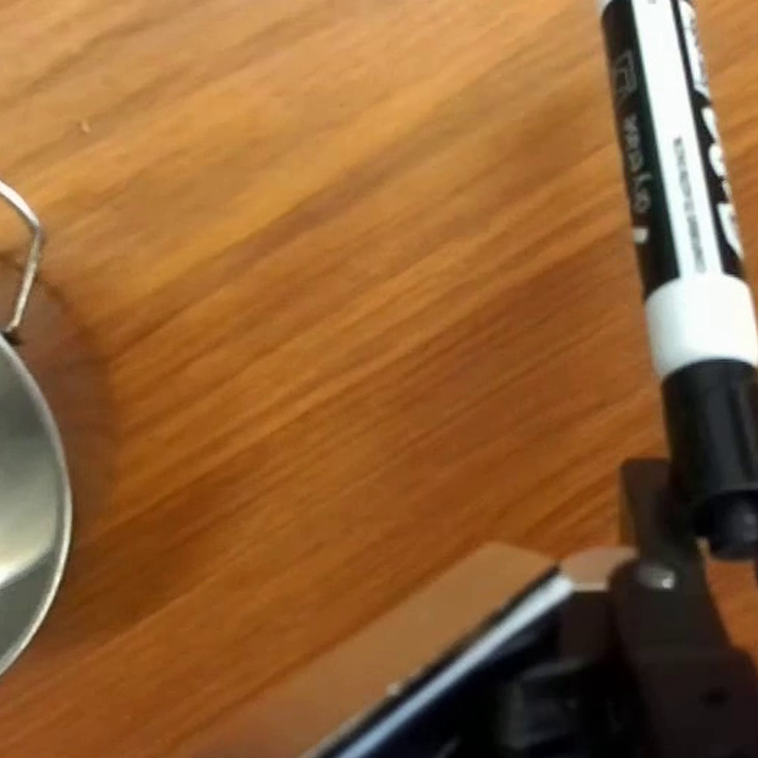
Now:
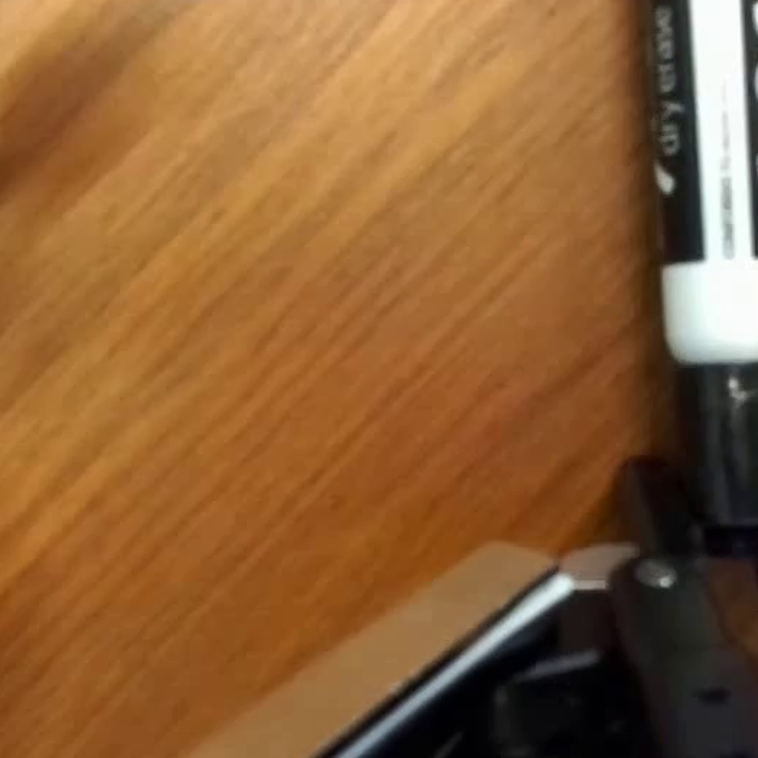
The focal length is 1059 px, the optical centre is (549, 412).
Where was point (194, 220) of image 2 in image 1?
[401, 270]
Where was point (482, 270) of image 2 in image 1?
[553, 338]
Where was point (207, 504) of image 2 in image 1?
[362, 432]
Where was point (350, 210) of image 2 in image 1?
[489, 286]
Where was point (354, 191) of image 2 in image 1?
[494, 276]
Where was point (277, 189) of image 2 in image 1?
[452, 265]
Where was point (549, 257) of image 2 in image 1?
[593, 340]
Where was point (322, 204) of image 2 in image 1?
[474, 279]
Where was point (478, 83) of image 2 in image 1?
[580, 233]
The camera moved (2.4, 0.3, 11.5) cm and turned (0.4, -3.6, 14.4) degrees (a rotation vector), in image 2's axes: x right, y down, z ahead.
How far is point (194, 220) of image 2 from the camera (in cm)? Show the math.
Same point in image 1: (401, 270)
Lens distortion: small
With the camera's turn undone = (401, 270) rotated by (-0.4, 3.6, -14.4) degrees = (438, 311)
Shift in x = 438 - 194 = 244 px
Pixels from centre = 438 - 549 = -111 px
Depth = (focal length * move right - pixels from centre * move ahead) / shift = (1059 * 2.4 - (-111) * 11.5) / 244 = (2541.6 - (-1276.5)) / 244 = 3818.1 / 244 = 15.6 cm
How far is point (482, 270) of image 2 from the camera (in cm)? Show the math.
Same point in image 1: (553, 338)
Lens distortion: small
With the camera's turn undone = (553, 338) rotated by (-0.4, 3.6, -14.4) degrees = (601, 338)
Shift in x = 601 - 482 = 119 px
Pixels from centre = 601 - 549 = 52 px
Depth = (focal length * move right - pixels from centre * move ahead) / shift = (1059 * 2.4 - 52 * 11.5) / 119 = (2541.6 - 598) / 119 = 1943.6 / 119 = 16.3 cm
